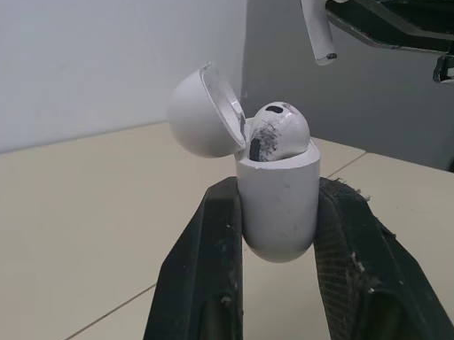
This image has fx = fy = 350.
Which side of the lid, left or right, should a spoon go if it must sit between the lid and the earbud seen at column 279, row 135 in the picture?
A: right B: left
A
Would moving the lid a bit to the left, as the camera sees it, bring it sideways closer to the earbud seen at column 279, row 135?
A: yes B: no
B
